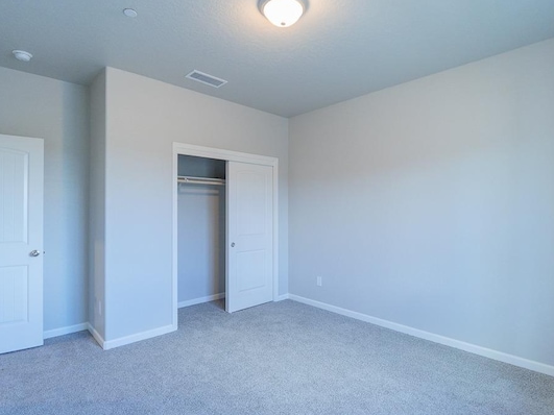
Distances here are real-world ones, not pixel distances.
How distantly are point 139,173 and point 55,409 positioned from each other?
209cm

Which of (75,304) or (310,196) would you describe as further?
(310,196)

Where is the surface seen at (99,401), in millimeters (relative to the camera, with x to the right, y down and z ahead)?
(-1247, 1369, 2261)

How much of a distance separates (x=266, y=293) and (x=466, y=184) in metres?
2.93

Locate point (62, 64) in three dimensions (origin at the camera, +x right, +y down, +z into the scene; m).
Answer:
(-2.06, -1.38, 3.09)

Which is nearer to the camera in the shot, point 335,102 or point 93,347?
point 93,347

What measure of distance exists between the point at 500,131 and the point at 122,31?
332cm

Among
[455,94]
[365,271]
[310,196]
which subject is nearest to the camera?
[455,94]

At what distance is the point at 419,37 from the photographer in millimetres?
2594

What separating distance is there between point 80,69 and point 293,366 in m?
3.49

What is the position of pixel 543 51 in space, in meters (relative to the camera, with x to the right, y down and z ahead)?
(2.20, -1.29, 2.63)

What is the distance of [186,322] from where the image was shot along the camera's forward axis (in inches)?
151

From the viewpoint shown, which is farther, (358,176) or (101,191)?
(358,176)

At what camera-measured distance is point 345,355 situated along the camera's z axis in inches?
118

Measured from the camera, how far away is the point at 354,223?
4.01m

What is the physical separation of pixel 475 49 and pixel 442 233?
1.70 metres

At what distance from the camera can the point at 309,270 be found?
15.1ft

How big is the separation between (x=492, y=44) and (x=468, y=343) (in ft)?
8.86

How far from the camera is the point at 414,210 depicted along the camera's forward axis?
344cm

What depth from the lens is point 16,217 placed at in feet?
10.1

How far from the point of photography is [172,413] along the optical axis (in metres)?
2.14

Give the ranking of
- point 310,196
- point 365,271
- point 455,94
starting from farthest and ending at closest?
point 310,196 → point 365,271 → point 455,94

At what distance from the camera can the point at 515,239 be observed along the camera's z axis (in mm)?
2763
